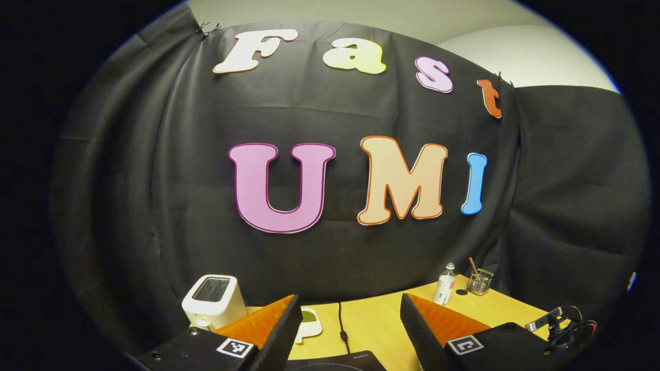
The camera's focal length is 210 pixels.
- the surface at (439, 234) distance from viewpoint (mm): 661
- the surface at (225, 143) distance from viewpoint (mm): 527
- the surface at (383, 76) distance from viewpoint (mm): 594
